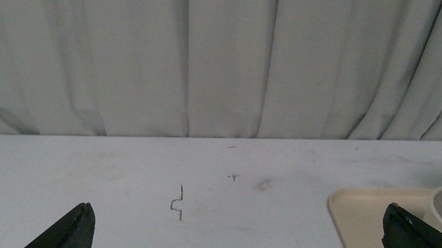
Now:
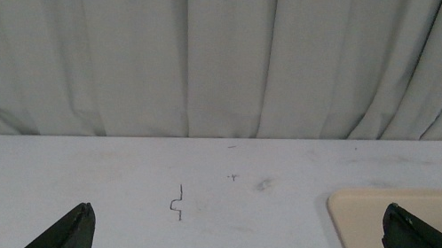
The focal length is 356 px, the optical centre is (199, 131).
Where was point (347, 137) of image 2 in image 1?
[348, 137]
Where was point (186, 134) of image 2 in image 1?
[187, 134]
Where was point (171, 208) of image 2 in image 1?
[172, 208]
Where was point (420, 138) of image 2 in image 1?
[420, 138]
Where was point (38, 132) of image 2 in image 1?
[38, 132]
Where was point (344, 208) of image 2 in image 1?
[345, 208]
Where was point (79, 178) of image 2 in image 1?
[79, 178]
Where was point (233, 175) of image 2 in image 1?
[234, 175]
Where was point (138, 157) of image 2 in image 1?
[139, 157]
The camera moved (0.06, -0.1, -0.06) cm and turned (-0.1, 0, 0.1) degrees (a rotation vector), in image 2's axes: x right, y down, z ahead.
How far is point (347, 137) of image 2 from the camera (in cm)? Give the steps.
Same point in image 1: (348, 137)
Lens distortion: small
With the camera's turn undone = (348, 137) rotated by (0.1, 0, -0.1) degrees = (348, 136)
Parallax in x = 348 - 347 = 1 px, too small to triangulate
Depth: about 61.3 cm
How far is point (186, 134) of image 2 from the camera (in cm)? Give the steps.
Same point in image 1: (187, 134)
Lens distortion: small
With the camera's turn undone = (187, 134) rotated by (0.1, 0, -0.1) degrees = (187, 133)
Parallax in x = 187 - 186 = 1 px, too small to triangulate
Depth: about 61.1 cm
